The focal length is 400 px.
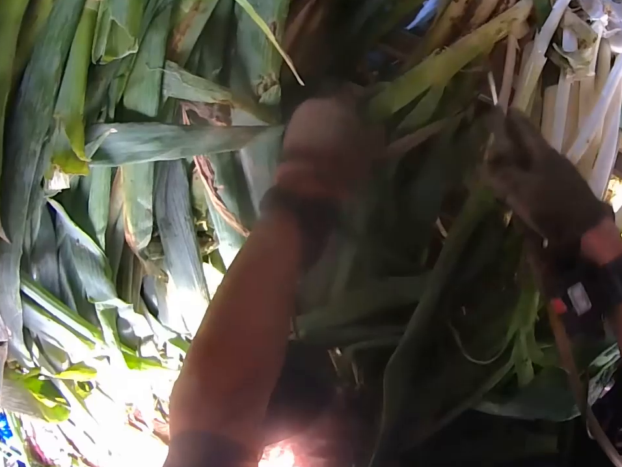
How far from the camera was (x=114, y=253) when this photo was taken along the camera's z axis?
1.074 ft

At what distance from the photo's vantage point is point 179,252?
0.379 meters

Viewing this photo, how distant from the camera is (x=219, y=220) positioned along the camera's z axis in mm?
396

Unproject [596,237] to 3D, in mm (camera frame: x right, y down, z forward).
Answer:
(226, 10, 261)

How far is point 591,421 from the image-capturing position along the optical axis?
262 millimetres

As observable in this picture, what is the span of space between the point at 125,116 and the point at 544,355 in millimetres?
424

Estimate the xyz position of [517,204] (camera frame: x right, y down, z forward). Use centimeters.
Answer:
(17.3, -2.2, 30.4)

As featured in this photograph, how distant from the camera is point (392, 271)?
0.453 m

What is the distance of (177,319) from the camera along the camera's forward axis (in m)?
0.475

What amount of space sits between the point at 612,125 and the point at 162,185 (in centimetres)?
52.3

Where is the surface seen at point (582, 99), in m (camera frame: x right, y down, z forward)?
(0.341, -0.167, 0.400)

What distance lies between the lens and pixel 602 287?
26.5 cm

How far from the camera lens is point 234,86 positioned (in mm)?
340

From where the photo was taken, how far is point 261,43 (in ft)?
1.087

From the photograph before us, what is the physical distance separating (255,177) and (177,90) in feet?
0.404
